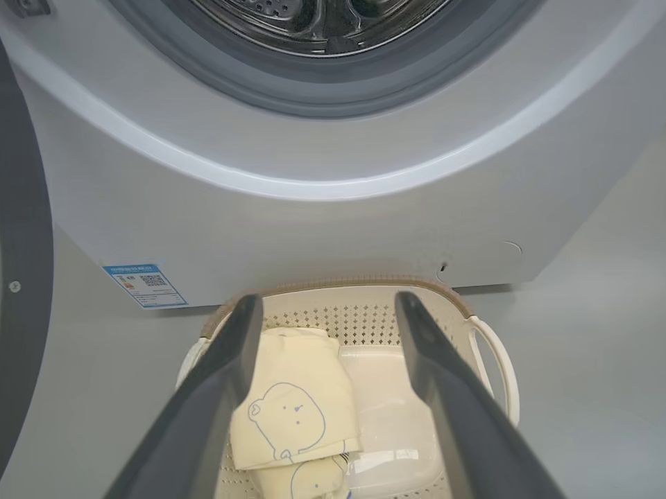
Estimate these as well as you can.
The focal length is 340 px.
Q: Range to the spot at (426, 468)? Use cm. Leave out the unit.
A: 36.5
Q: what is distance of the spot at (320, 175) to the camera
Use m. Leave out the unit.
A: 0.330
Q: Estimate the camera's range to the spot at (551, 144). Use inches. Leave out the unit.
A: 12.0
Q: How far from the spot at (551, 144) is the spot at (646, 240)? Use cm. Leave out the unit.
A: 46.2
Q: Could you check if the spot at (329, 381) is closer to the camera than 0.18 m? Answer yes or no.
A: no
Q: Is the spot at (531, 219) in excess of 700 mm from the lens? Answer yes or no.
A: no
